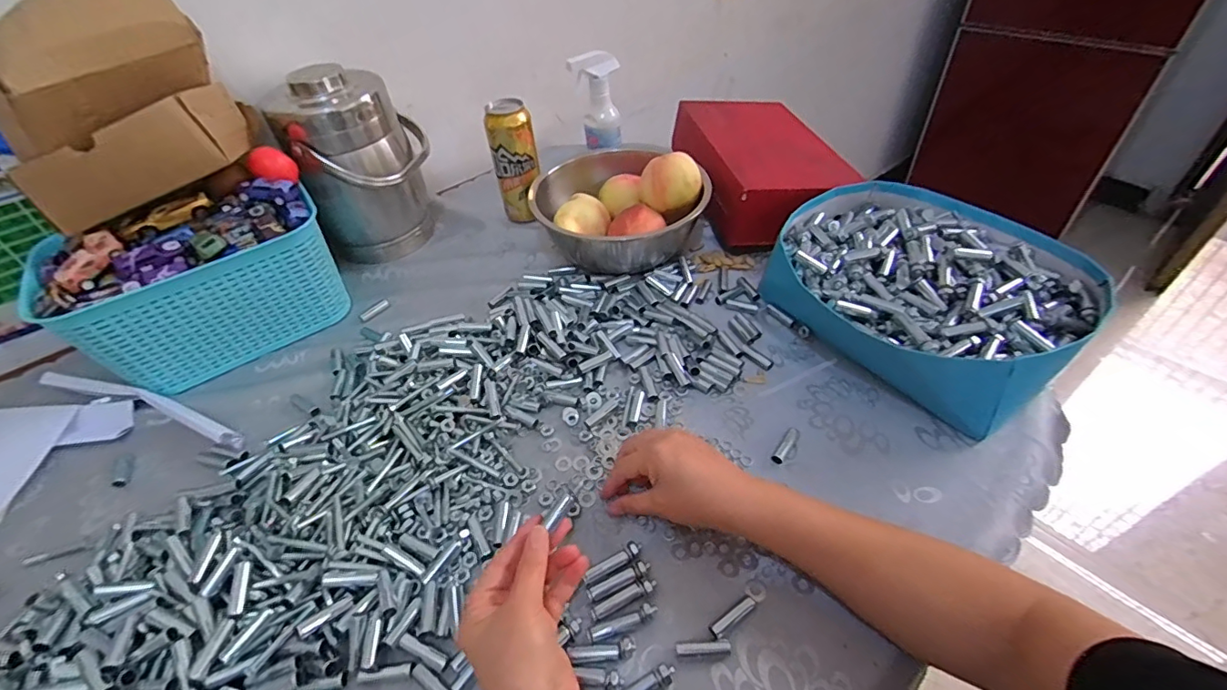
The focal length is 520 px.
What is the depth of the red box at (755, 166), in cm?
77.3
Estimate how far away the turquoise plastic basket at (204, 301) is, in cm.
61.8
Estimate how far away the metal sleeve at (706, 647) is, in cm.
37.5
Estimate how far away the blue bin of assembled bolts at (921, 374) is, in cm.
57.1
